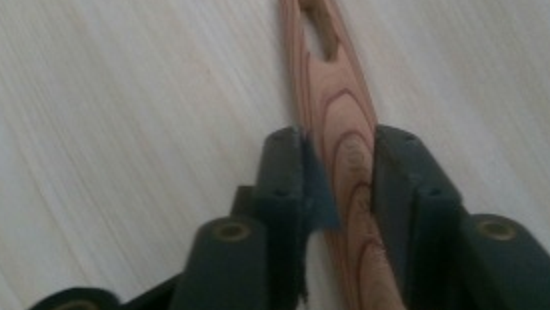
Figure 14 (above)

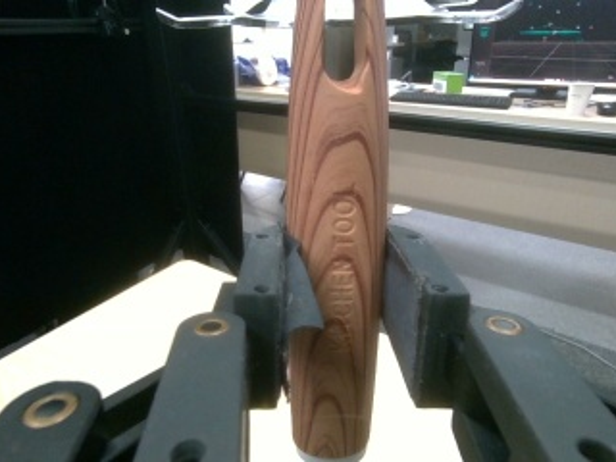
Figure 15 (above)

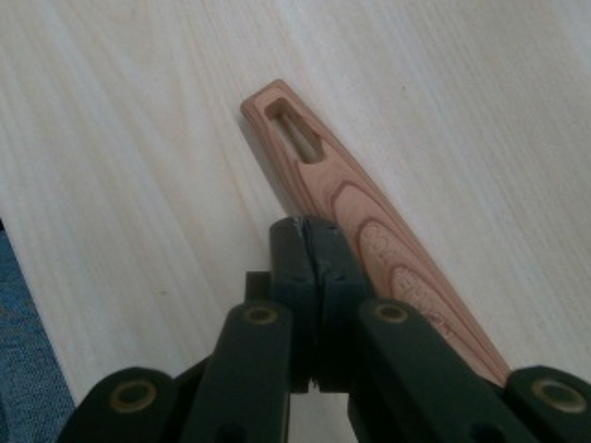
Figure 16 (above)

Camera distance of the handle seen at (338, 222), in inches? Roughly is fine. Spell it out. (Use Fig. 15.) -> Four inches.
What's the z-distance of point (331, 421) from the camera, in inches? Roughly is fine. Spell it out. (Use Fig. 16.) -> Five inches.
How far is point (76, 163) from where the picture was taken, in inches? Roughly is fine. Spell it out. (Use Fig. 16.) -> Five inches.
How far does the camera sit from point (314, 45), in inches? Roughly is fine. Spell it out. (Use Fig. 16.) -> Five inches.
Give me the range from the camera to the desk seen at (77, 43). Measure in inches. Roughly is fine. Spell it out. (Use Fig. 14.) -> Six inches.
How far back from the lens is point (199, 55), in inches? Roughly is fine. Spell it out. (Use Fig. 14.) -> Six inches.
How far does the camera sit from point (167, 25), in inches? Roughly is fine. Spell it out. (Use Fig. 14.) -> Six inches.
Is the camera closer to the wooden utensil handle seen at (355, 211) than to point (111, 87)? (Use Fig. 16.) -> Yes.
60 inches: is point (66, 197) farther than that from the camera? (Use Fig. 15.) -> No.
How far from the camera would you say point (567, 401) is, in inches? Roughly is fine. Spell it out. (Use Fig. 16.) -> Two inches.
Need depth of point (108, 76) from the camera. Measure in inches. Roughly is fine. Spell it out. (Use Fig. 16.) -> Five inches.
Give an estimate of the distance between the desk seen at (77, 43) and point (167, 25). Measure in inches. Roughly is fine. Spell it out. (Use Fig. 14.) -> One inch.
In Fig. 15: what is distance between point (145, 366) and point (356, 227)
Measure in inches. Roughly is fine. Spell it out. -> Twenty inches.
